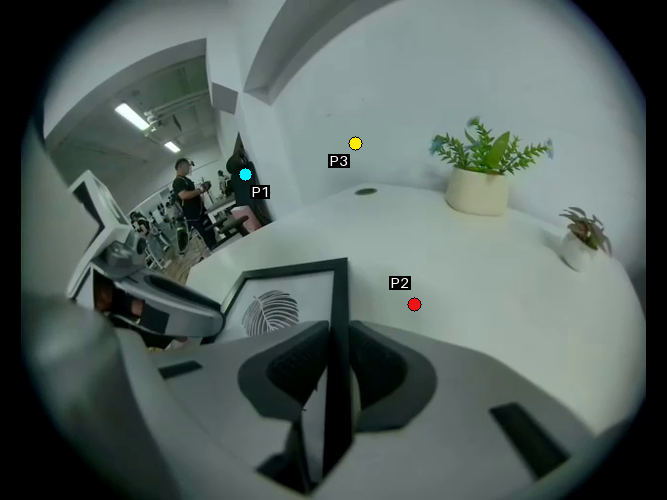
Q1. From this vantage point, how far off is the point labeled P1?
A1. 102.3 centimeters.

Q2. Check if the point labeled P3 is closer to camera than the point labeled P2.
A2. no

